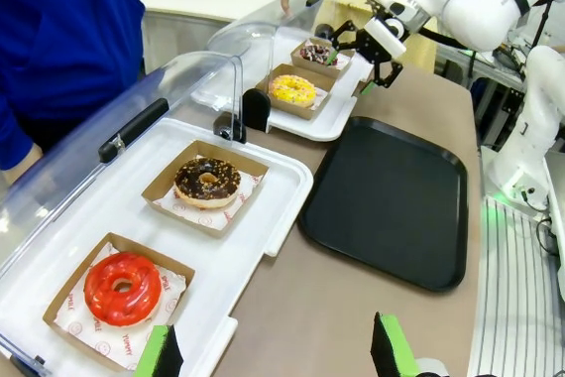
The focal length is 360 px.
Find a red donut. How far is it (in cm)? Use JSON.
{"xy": [116, 308], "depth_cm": 36.9}
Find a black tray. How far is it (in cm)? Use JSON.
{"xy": [388, 203], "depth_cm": 54.8}
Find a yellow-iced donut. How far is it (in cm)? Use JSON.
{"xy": [290, 89], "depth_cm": 67.9}
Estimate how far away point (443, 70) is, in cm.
192.2
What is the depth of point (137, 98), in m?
0.355
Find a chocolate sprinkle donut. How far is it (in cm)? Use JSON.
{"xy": [204, 179], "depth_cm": 51.8}
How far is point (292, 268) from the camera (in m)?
0.463
